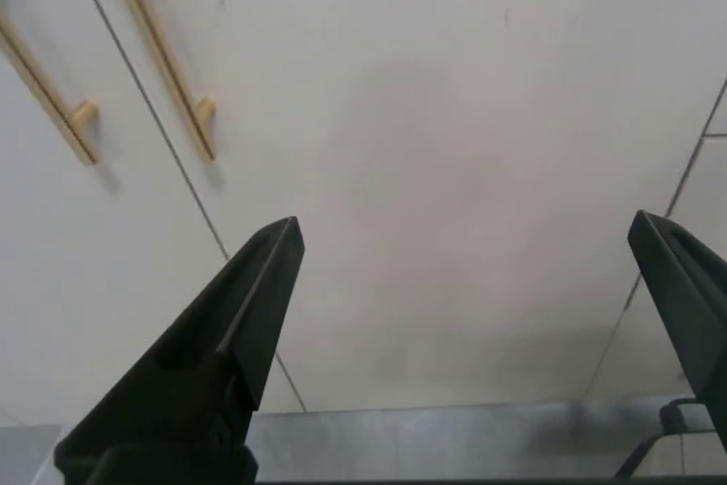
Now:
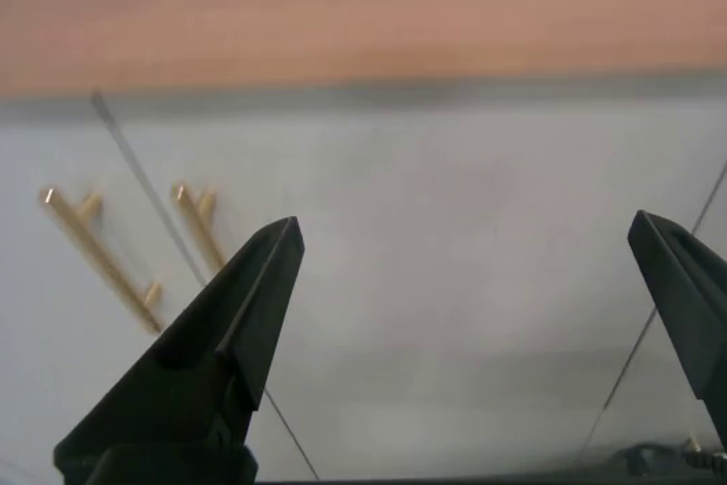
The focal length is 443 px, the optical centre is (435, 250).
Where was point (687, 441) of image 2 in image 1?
hidden
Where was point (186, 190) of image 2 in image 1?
out of view
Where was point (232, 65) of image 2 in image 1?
out of view
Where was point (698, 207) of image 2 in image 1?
out of view
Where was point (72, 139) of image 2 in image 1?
out of view
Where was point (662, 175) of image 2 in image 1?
out of view
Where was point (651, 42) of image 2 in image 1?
out of view
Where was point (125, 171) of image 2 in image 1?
out of view
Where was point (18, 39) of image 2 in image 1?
out of view
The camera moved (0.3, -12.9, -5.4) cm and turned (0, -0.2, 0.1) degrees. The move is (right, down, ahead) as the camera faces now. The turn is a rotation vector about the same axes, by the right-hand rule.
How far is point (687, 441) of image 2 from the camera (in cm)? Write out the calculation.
In image 1: hidden, so can't triangulate
Estimated depth ≈ 64.1 cm
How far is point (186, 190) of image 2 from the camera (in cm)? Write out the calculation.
In image 1: out of view, so can't triangulate
Estimated depth ≈ 26.4 cm
